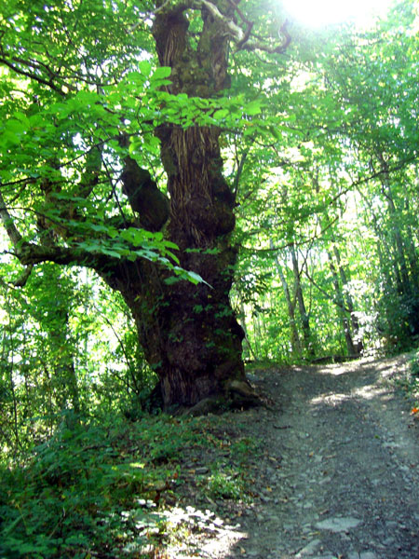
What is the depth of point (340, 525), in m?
3.145
